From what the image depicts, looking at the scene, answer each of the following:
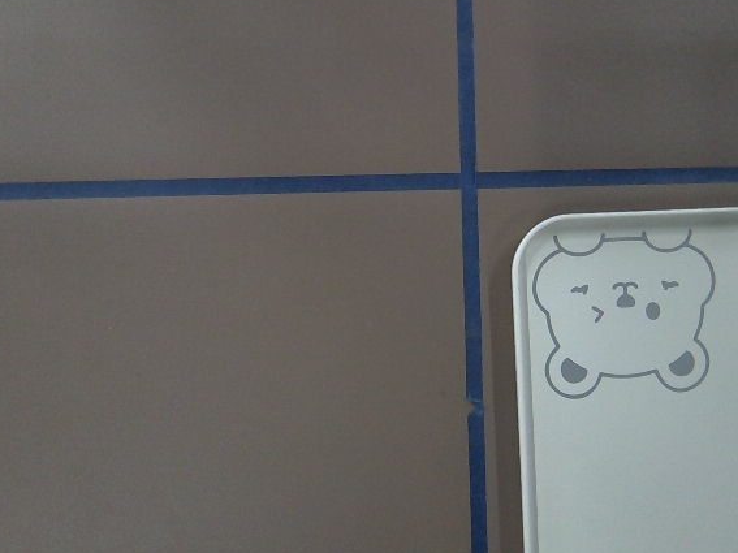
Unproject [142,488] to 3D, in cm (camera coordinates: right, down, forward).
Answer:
(-13.3, 12.4, 35.7)

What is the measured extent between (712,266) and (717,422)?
0.314 feet

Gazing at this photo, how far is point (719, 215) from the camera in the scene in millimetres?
362

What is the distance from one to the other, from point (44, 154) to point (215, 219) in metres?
0.105

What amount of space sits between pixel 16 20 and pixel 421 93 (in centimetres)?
23.9

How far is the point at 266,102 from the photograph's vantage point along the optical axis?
0.359 metres

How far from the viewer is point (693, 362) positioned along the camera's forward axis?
364mm

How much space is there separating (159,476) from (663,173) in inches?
13.86

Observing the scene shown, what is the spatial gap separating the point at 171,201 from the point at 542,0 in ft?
0.825

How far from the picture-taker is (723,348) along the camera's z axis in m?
0.364

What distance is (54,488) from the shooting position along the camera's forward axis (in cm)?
35.6

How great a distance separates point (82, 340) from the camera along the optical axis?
1.171 feet

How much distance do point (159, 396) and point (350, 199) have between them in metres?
0.161

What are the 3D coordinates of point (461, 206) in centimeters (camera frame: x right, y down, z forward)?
(5.5, -4.2, 36.2)

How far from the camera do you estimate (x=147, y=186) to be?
35.8 centimetres

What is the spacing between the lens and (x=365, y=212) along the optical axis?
36.1 cm

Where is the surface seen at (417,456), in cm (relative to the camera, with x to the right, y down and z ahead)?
(2.9, 10.8, 36.1)

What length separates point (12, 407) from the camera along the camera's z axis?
35.6 centimetres
